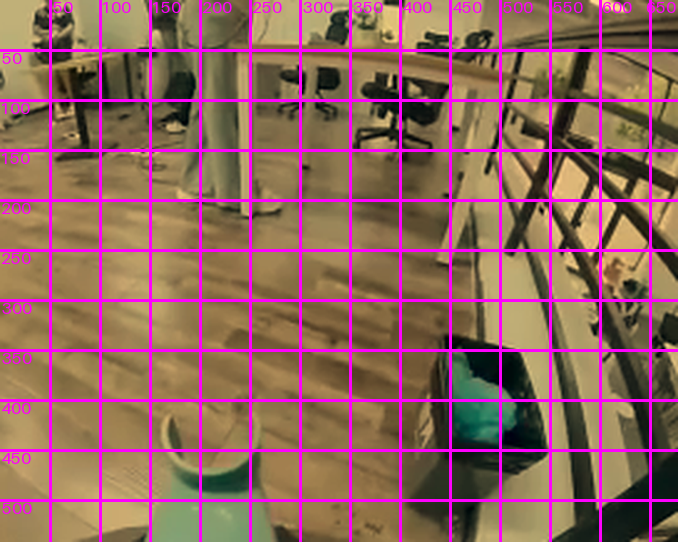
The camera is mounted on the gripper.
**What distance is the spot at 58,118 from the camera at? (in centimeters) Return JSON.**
{"result_cm": 392}

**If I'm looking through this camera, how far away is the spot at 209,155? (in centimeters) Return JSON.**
{"result_cm": 169}

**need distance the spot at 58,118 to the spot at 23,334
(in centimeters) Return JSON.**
{"result_cm": 451}

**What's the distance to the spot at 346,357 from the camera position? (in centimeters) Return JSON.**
{"result_cm": 110}

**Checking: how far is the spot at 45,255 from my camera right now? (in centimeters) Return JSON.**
{"result_cm": 131}

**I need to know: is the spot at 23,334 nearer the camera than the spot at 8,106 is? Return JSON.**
{"result": true}

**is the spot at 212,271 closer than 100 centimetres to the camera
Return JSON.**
{"result": false}

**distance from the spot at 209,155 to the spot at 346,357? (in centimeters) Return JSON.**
{"result_cm": 116}

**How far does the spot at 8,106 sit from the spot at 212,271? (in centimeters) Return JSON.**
{"result_cm": 542}

